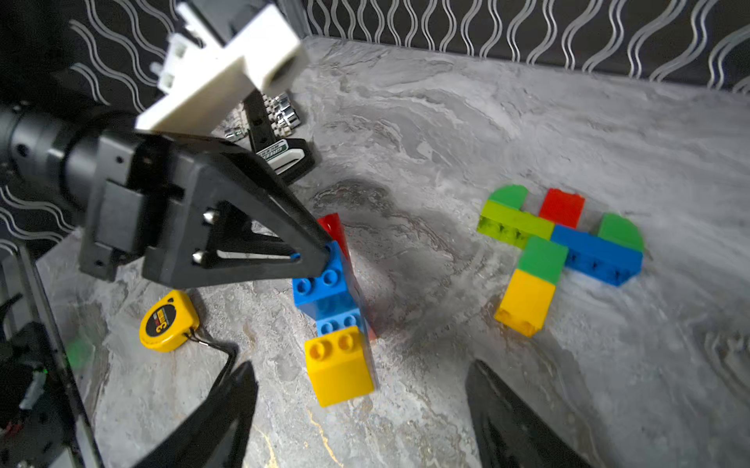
Would you say the blue brick seen at (610, 262) is less than 20 inches from the gripper's fingertips?
A) Yes
B) No
Answer:
A) Yes
The yellow lego brick seen at (524, 306) is on the left or the right of the end effector?
A) left
B) right
Answer:
B) right
What's the approach-axis offset to the yellow lego brick seen at (524, 306) from the fingertips?
A) 5.9 inches
B) 4.2 inches
Answer:
B) 4.2 inches
